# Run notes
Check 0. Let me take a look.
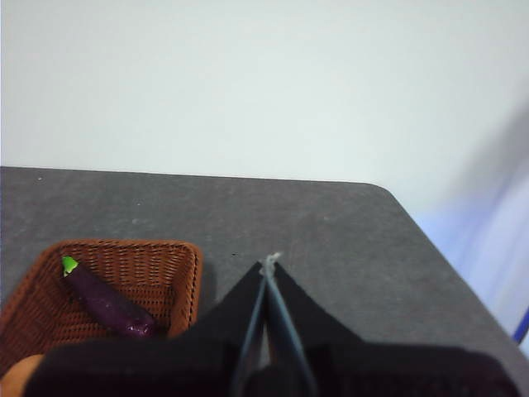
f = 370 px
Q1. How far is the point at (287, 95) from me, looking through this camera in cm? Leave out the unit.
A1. 75.3

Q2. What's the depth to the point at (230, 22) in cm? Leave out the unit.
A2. 67.5

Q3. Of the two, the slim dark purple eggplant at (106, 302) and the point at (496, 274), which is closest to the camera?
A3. slim dark purple eggplant at (106, 302)

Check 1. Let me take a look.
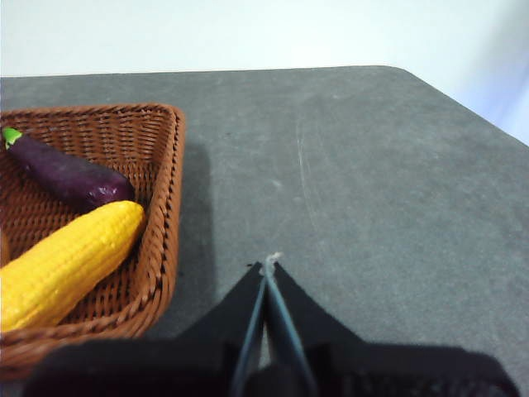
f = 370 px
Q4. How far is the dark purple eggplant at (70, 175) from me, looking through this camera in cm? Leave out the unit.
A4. 29.9

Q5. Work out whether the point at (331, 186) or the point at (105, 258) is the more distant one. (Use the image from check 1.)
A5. point at (331, 186)

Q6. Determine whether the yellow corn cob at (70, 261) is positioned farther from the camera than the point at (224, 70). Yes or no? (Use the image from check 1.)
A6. No

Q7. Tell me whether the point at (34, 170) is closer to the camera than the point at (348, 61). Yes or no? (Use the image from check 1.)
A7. Yes

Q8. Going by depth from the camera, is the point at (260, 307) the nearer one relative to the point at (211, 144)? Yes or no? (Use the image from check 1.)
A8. Yes

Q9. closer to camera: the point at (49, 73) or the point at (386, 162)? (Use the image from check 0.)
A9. point at (49, 73)

